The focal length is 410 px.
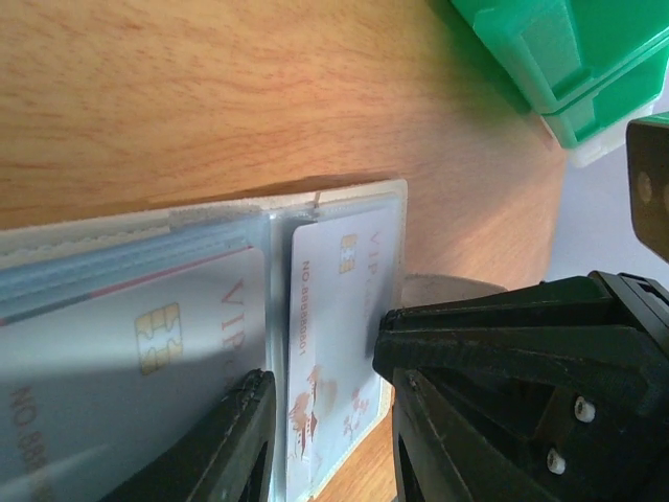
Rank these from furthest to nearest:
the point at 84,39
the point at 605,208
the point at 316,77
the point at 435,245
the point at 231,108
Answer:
the point at 605,208, the point at 435,245, the point at 316,77, the point at 231,108, the point at 84,39

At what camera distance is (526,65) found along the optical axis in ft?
0.520

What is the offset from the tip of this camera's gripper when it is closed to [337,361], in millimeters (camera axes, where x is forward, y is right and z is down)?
(33, 1, 2)

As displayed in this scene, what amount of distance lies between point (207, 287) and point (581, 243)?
2.072 feet

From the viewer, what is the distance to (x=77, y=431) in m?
0.062

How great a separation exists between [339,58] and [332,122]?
1.8 centimetres

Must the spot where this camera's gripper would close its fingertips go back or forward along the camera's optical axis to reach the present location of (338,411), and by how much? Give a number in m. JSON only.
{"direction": "forward", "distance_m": 0.039}

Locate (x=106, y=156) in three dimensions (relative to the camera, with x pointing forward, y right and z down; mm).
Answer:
(70, -39, -16)

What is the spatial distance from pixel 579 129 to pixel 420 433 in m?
0.287

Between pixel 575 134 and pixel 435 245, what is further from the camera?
pixel 575 134

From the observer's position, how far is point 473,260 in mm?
261

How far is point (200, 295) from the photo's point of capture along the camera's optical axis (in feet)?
0.252

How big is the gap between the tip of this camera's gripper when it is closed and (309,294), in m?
0.026

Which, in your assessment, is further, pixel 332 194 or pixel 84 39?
pixel 332 194

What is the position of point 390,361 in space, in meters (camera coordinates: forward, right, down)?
(0.140, 0.020, 0.039)

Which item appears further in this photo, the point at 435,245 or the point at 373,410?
the point at 435,245

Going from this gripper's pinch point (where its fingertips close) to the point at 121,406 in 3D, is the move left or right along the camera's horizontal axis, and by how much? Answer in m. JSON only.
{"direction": "left", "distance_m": 0.035}

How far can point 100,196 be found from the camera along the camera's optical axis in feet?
0.230

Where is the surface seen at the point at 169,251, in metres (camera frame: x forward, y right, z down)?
(0.072, -0.029, 0.001)

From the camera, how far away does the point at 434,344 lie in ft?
0.428

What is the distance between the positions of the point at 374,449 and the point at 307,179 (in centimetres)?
13.5

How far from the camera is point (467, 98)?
20.4 cm

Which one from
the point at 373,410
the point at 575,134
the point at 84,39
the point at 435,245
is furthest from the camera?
the point at 575,134

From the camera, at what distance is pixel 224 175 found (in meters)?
0.091

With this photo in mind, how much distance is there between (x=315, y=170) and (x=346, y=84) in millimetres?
29

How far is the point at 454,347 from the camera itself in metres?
0.127
